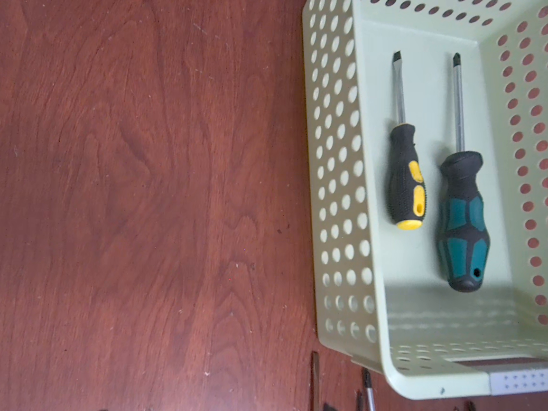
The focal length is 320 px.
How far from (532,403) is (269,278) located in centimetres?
25.6

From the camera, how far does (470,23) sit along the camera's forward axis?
35.3 cm

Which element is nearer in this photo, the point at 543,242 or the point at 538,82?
the point at 543,242

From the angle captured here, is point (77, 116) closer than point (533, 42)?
Yes

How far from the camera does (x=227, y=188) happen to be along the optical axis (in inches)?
9.69

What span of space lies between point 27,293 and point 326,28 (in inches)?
10.61

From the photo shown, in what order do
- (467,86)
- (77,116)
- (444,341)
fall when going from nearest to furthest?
1. (77,116)
2. (444,341)
3. (467,86)

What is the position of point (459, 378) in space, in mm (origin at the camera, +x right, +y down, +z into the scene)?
(96, 86, 181)

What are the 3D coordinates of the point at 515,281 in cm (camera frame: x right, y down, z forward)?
(20.7, 6.4, 31.6)

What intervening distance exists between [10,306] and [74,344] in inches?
1.81

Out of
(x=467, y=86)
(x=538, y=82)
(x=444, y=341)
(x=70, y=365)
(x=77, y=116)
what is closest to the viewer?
(x=70, y=365)

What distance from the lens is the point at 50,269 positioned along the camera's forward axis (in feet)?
0.614

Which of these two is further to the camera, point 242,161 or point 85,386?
point 242,161

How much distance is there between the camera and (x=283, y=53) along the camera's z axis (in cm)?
29.3

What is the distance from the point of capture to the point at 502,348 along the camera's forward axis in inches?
9.98

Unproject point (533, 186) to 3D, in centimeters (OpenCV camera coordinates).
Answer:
(21.6, -1.3, 31.9)

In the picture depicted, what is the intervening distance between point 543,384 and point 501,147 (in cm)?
21.2

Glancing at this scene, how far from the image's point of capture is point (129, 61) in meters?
0.241

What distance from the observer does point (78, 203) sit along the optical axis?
0.203m

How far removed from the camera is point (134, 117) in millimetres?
232

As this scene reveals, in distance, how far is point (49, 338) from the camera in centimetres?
17.8

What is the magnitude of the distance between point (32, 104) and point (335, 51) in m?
0.215

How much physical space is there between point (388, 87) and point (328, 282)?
18.6 cm
